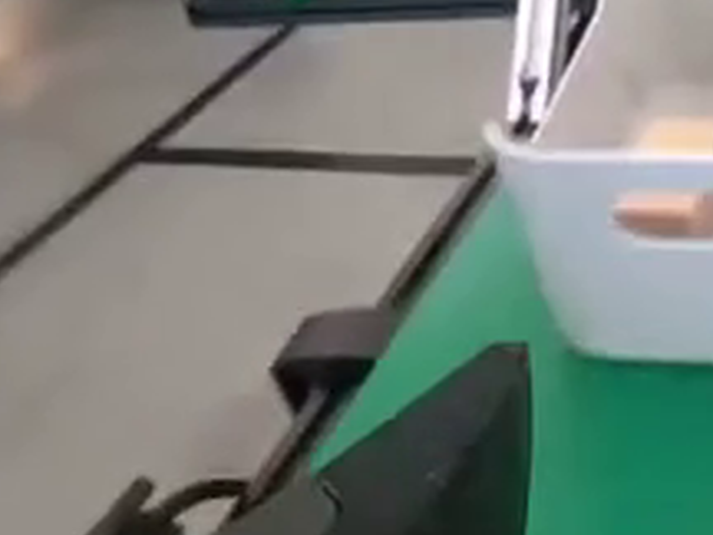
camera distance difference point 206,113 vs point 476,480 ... 2156 mm
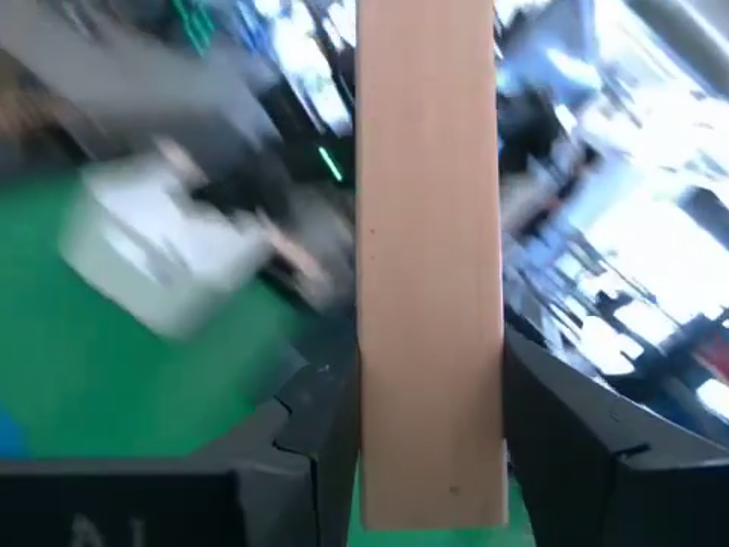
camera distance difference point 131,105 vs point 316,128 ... 2383 mm
